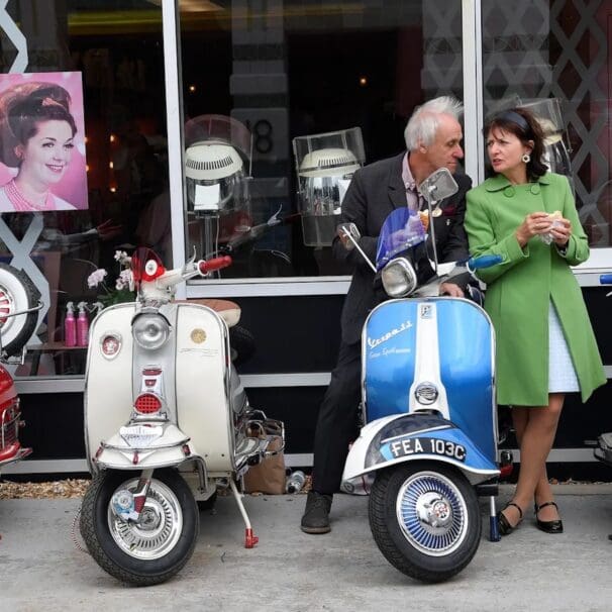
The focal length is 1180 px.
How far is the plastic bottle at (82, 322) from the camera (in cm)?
580.5
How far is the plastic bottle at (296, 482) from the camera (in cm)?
553.1
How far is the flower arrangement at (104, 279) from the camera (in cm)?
580.5
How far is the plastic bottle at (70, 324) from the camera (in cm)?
582.0
